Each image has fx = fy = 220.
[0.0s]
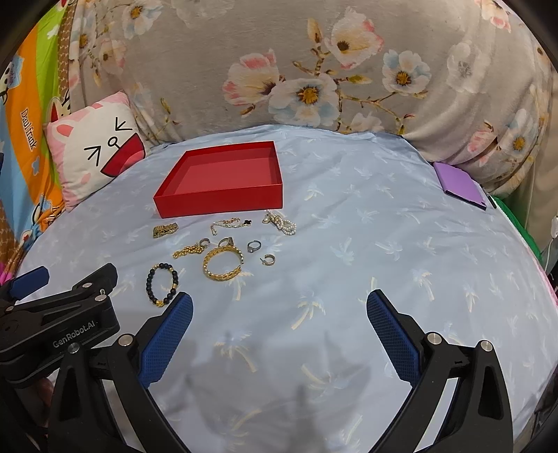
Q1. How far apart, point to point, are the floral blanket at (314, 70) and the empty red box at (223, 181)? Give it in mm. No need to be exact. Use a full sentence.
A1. A string stretched from the floral blanket at (314, 70) to the empty red box at (223, 181) would measure 420 millimeters.

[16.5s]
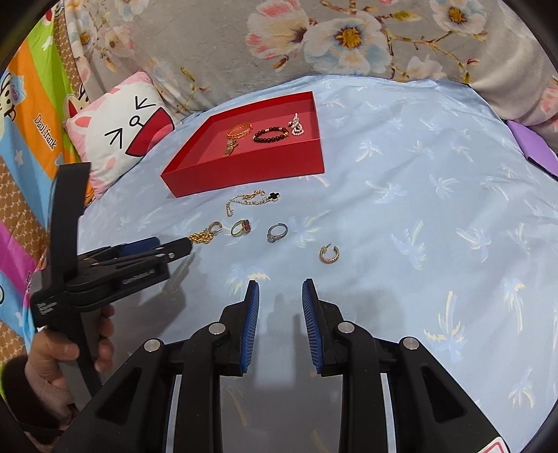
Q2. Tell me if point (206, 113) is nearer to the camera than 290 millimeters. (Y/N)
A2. N

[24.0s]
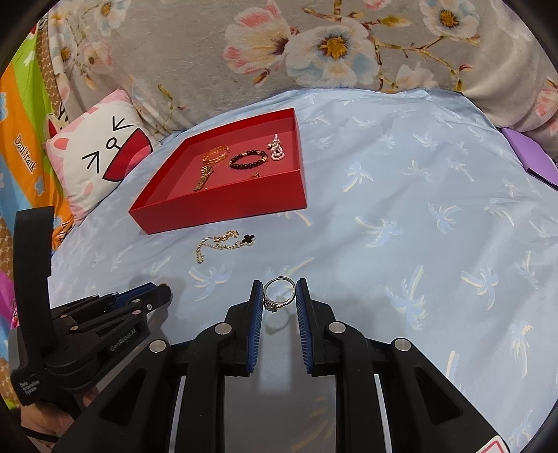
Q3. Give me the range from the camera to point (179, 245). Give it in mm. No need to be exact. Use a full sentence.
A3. The depth at point (179, 245) is 249 millimeters.

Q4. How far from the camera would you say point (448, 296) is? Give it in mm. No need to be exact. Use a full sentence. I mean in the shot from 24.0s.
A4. The estimated depth of point (448, 296) from the camera is 131 millimeters.

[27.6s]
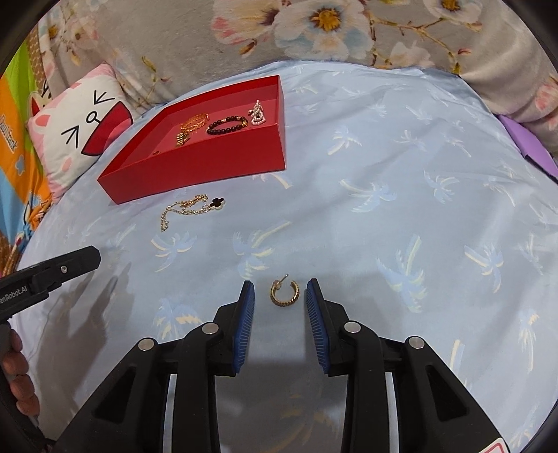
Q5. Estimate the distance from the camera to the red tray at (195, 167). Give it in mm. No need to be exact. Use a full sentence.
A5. The red tray at (195, 167) appears at a camera distance of 200 millimeters.

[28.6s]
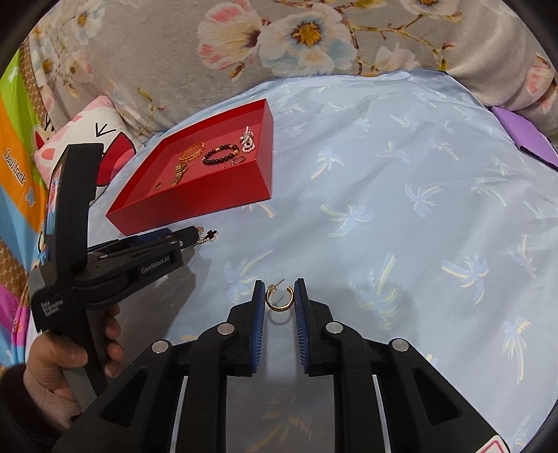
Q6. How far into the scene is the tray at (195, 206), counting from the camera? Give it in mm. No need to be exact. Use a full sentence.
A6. Relative to the camera, the tray at (195, 206) sits at a depth of 233 millimeters.

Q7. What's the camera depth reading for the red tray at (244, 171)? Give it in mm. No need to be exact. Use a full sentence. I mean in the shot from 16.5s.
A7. The distance from the camera to the red tray at (244, 171) comes out to 276 millimeters.

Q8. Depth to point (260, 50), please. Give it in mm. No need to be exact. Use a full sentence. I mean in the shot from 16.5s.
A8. Along the camera's viewing axis, point (260, 50) is 417 millimeters out.

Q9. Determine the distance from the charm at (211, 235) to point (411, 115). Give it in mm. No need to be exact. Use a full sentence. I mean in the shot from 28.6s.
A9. The straight-line distance between the charm at (211, 235) and point (411, 115) is 349 millimeters.

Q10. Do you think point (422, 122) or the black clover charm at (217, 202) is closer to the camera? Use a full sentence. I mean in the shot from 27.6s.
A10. Measured from the camera, the closer of point (422, 122) and the black clover charm at (217, 202) is the black clover charm at (217, 202).

